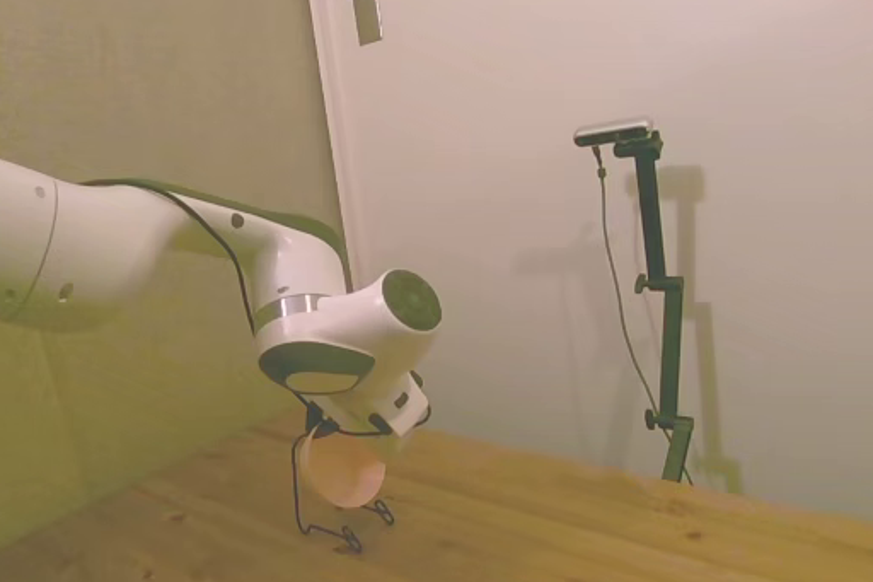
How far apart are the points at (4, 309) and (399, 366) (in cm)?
34.6
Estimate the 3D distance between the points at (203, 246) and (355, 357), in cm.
17.5
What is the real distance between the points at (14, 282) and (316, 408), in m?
0.454
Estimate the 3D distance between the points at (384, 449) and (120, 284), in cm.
40.0
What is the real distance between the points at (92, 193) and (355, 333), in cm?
24.7
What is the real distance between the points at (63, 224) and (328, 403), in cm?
41.7
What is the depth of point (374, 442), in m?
0.794
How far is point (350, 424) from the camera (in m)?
0.801
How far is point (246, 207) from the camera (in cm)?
63.1
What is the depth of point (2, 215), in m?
0.420
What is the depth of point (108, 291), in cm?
47.1
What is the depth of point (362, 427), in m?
0.790
